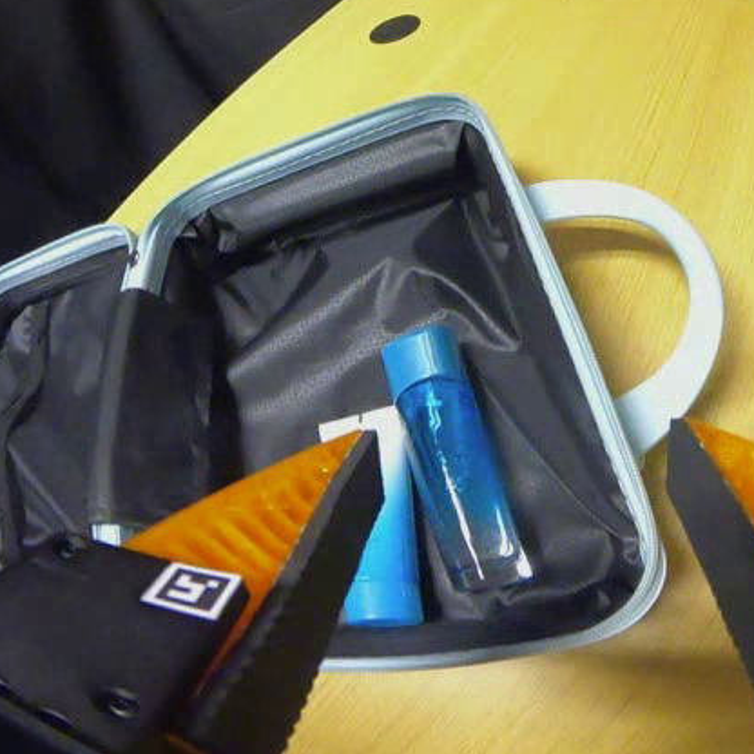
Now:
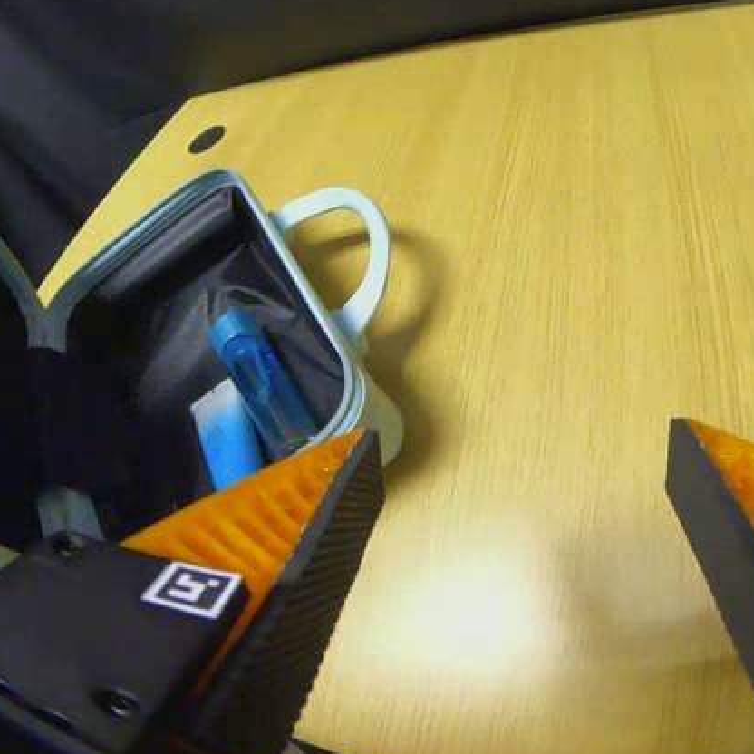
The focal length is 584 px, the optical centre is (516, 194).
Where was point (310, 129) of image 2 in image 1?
[535, 42]
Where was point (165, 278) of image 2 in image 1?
[333, 214]
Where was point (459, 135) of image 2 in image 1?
[750, 102]
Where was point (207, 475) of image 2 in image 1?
hidden
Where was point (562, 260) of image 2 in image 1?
out of view
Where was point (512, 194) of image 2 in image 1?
out of view
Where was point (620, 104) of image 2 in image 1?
out of view
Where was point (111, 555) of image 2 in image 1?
on the gripper
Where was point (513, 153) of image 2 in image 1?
out of view
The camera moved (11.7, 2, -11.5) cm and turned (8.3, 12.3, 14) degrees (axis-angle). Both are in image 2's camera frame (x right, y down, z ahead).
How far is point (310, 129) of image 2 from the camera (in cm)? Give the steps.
In image 1: (535, 42)
Lens distortion: too large to triangulate
Depth ≈ 61.8 cm
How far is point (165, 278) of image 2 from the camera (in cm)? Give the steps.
In image 1: (333, 214)
Lens distortion: too large to triangulate
Depth ≈ 41.9 cm
